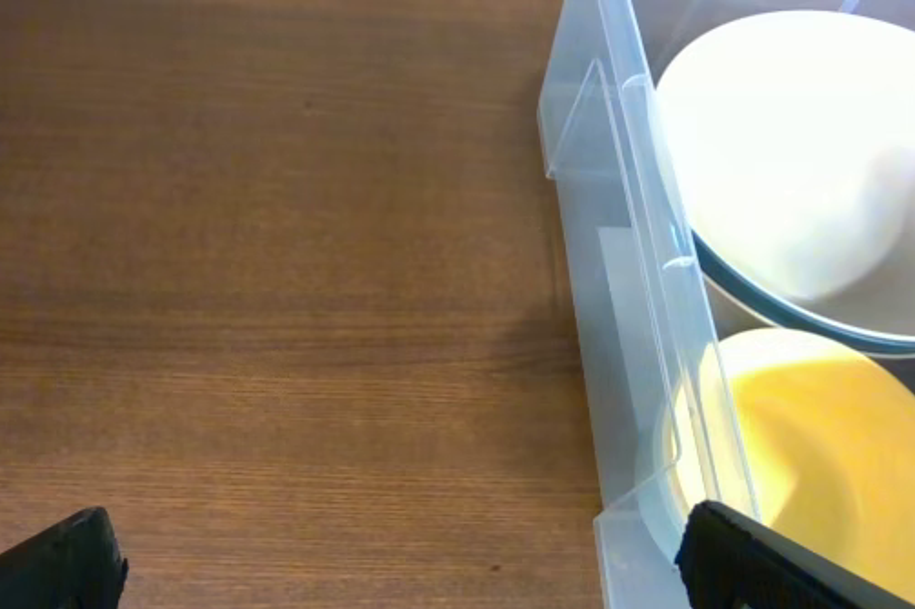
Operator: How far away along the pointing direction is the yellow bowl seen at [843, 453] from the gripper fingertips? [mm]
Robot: 140 mm
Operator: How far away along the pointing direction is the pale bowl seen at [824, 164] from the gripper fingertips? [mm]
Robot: 287 mm
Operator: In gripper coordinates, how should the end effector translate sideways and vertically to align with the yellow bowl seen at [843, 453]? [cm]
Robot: Right 19.5 cm, down 9.3 cm
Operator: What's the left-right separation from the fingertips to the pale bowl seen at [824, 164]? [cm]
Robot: Right 25.0 cm
